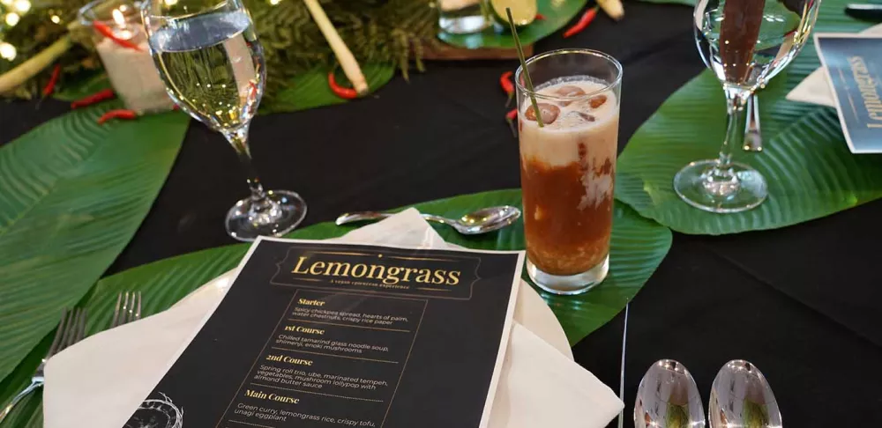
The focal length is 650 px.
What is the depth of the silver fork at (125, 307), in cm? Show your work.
Opposite edges: (125, 291), (125, 324)
Physical size ≈ 3.4 cm
Size in pixels = 324 - 291 = 33 px
Depth = focal length * physical size / size in pixels = 650 * 3.4 / 33 = 67.0 cm
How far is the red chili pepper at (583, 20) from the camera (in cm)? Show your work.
Opposite edges: (566, 38), (598, 7)
Physical size ≈ 7.9 cm
Size in pixels = sqrt((598 - 566)^2 + (38 - 7)^2) = 45 px
Depth = focal length * physical size / size in pixels = 650 * 7.9 / 45 = 114.1 cm
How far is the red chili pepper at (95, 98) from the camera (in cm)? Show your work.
Opposite edges: (70, 105), (114, 92)
Physical size ≈ 8.0 cm
Size in pixels = sqrt((114 - 70)^2 + (105 - 92)^2) = 46 px
Depth = focal length * physical size / size in pixels = 650 * 8.0 / 46 = 113.0 cm
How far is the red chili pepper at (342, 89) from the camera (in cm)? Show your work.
Opposite edges: (328, 73), (356, 97)
Physical size ≈ 6.2 cm
Size in pixels = sqrt((356 - 328)^2 + (97 - 73)^2) = 37 px
Depth = focal length * physical size / size in pixels = 650 * 6.2 / 37 = 108.9 cm
